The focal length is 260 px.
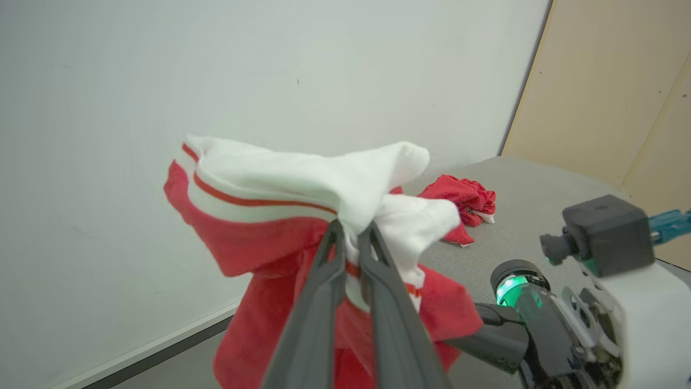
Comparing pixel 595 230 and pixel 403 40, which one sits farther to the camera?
pixel 403 40

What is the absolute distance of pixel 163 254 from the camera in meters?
0.513

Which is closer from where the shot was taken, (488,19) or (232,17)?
(232,17)

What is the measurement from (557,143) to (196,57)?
1.532m

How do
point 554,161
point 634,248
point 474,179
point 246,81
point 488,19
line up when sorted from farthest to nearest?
point 554,161 → point 488,19 → point 474,179 → point 246,81 → point 634,248

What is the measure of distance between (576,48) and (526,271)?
144.4 centimetres

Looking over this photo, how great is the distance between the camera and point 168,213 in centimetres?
48.9

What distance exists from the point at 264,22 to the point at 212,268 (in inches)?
20.52

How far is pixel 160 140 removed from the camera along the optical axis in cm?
43.6

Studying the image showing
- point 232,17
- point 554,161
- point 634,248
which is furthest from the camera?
point 554,161

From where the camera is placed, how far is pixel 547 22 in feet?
3.782

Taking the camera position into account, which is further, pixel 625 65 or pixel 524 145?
pixel 524 145

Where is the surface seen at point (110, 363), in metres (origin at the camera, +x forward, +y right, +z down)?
(0.515, -0.485, 0.327)

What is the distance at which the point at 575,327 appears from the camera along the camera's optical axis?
6.39 inches

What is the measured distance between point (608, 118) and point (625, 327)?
1480 mm

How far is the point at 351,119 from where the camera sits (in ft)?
2.326

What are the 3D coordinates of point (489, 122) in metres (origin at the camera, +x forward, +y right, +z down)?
(1.330, 0.735, -0.426)

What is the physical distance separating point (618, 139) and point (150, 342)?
1804 mm

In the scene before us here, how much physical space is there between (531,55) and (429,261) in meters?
1.518

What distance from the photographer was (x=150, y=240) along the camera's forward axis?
48.6 centimetres

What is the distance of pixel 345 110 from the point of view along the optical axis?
0.684m

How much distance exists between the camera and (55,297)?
0.413 meters

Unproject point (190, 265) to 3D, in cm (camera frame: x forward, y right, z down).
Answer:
(56.1, -33.3, 12.9)
